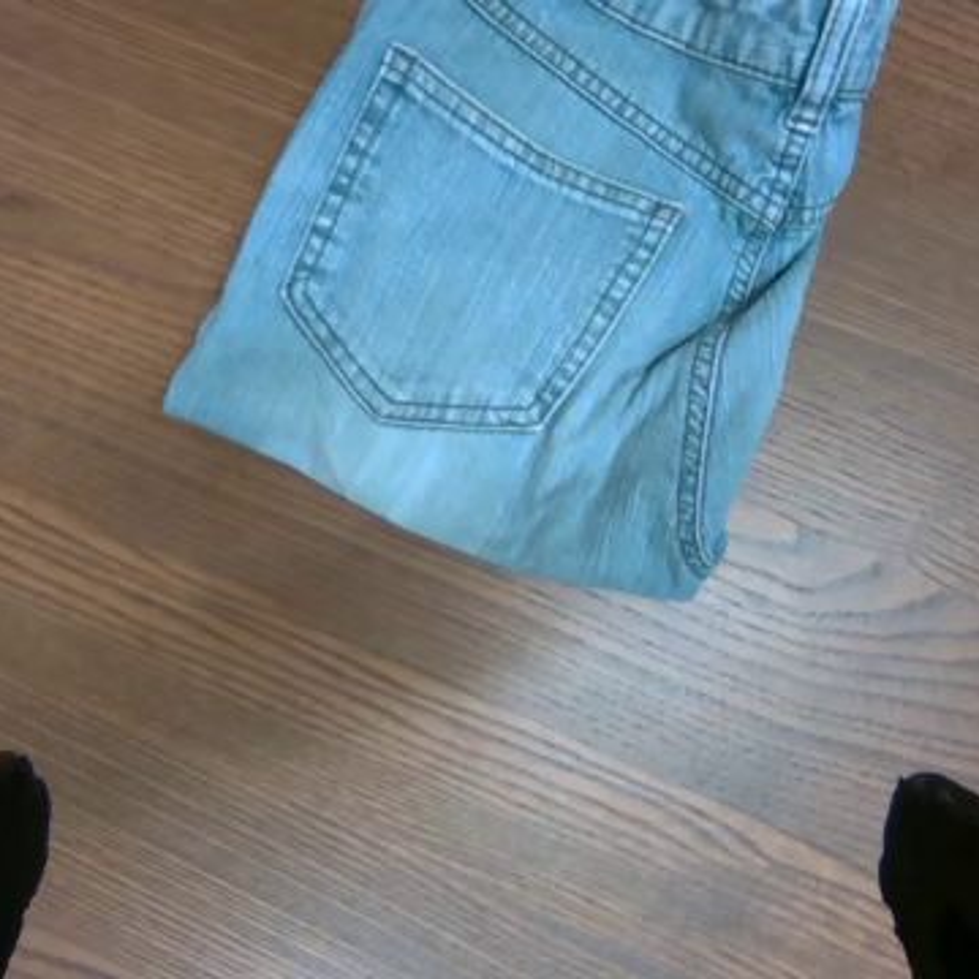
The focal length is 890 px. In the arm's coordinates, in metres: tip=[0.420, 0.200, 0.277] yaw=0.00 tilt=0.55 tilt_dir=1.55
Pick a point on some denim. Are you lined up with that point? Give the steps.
Denim: at (496, 338)
Spot straight below the gripper: (458, 636)
Offset right in the picture ≈ 0.013 m
Offset up in the picture ≈ 0.117 m
Picture right, in the arm's axes = (cos(yaw), sin(yaw)) = (cos(0.00), sin(0.00)) = (1.000, 0.000)
Picture up, in the arm's axes = (-sin(yaw), cos(yaw)) = (0.000, 1.000)
Move = offset right × picture right + offset up × picture up = 0.013 × (1.000, 0.000) + 0.117 × (0.000, 1.000) = (0.013, 0.117) m
New position = tip + move = (0.420, 0.200) + (0.013, 0.117) = (0.433, 0.317) m
Length of the move = √(0.013² + 0.117²) = 0.118 m
Lined up (within 0.02 m)? 0.118 ≥ 0.02, so no
